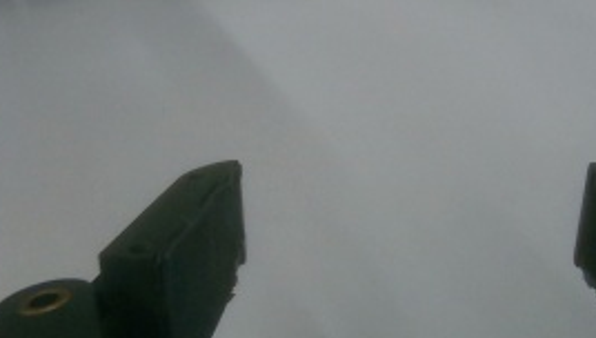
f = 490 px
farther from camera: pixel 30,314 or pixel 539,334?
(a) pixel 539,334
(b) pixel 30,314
a
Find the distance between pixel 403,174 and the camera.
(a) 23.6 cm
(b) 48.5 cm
a
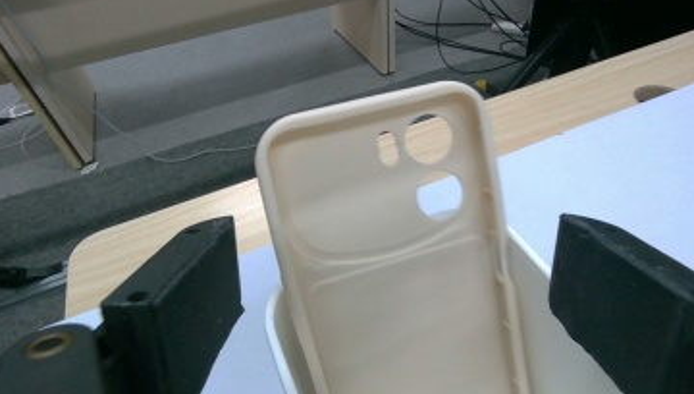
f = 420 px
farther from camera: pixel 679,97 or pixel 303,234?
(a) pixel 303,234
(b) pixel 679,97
b
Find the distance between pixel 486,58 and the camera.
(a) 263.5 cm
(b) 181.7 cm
b
